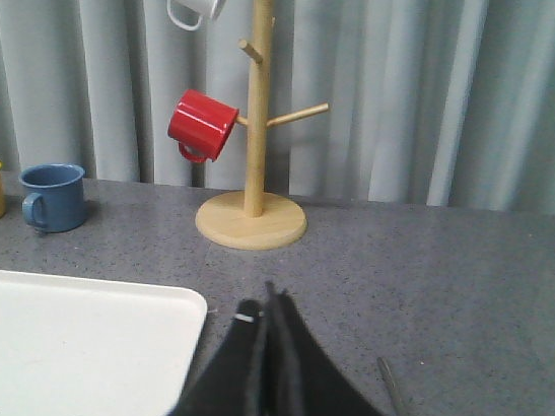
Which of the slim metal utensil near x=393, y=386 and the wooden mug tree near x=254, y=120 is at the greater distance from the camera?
wooden mug tree

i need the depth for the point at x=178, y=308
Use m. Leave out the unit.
0.498

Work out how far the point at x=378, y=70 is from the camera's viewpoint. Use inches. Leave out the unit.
27.1

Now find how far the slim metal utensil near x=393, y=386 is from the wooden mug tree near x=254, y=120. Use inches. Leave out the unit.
13.4

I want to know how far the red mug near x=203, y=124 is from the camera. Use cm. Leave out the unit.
59.9

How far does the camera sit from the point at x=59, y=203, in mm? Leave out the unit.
607

